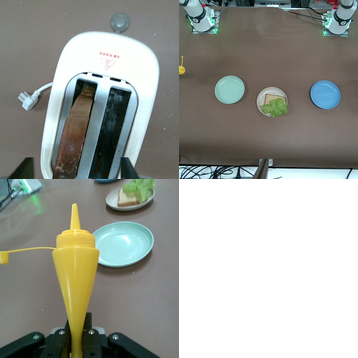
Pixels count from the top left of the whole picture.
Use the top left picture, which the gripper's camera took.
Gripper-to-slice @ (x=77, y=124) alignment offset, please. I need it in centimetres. right 0.2, up 4.4
